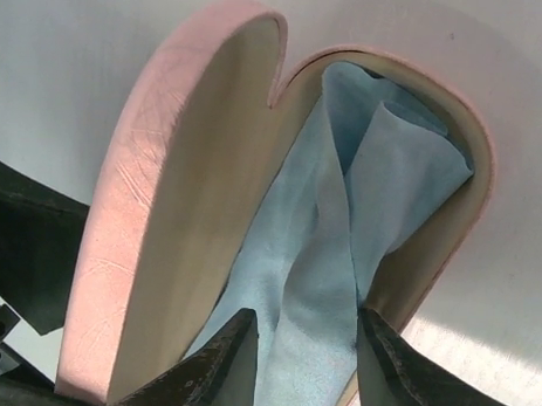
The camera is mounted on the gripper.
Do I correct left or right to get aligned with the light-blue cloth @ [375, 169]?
right
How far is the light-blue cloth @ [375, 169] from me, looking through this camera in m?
0.130
